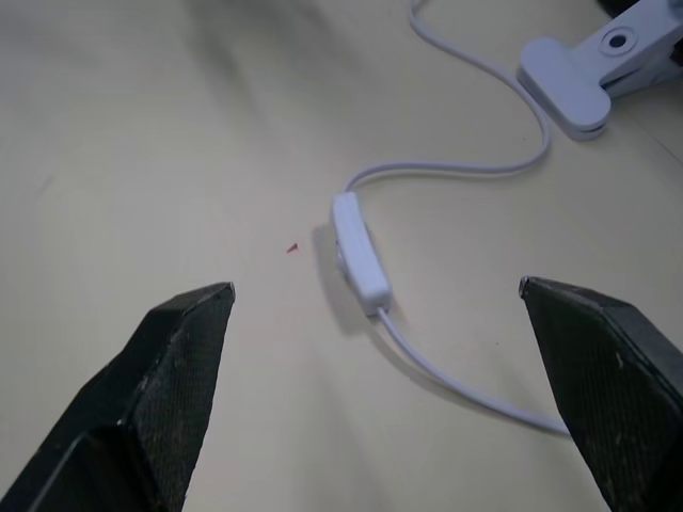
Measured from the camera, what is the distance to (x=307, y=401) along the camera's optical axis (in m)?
0.187

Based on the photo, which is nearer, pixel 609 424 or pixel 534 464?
pixel 609 424

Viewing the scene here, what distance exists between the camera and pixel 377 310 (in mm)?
204

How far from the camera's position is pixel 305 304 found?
0.686 ft

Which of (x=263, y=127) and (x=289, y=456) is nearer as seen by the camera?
(x=289, y=456)

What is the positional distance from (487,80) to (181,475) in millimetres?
292

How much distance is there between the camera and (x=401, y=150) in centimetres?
25.3

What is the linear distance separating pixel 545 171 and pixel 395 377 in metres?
0.153

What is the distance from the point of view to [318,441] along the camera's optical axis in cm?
17.9

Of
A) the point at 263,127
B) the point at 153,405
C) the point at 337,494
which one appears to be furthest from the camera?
the point at 263,127

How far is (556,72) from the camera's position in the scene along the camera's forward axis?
0.264 m

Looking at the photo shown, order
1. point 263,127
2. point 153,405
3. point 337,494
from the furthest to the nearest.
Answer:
1. point 263,127
2. point 337,494
3. point 153,405

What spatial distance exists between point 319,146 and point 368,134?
3.1cm

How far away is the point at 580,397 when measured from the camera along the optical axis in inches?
3.07

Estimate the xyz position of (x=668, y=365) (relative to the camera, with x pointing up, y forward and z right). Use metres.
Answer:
(-0.016, 0.062, 0.049)

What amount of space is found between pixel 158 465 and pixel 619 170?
282 millimetres

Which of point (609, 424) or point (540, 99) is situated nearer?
point (609, 424)

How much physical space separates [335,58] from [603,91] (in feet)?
0.569

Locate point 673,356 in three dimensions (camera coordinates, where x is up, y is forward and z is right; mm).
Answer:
(-15, 63, 52)

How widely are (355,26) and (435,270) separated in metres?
0.199

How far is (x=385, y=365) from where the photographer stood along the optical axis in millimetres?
196

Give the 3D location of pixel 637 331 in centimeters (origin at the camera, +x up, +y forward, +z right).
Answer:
(-1.2, 6.8, 4.9)

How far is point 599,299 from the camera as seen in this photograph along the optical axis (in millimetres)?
79
